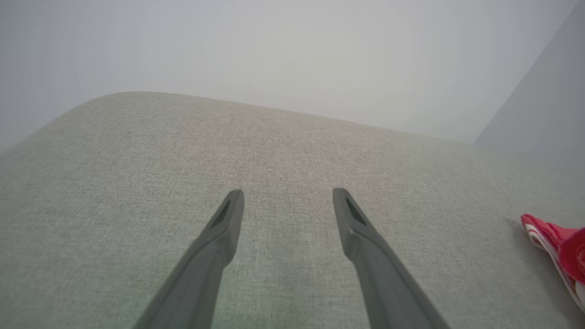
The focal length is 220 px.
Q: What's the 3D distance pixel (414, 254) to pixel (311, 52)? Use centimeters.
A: About 45.6 centimetres, straight-line.
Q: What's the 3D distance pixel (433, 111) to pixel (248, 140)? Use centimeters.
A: About 55.2 centimetres, straight-line.
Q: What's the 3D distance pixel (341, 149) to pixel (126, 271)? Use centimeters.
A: About 23.7 centimetres, straight-line.
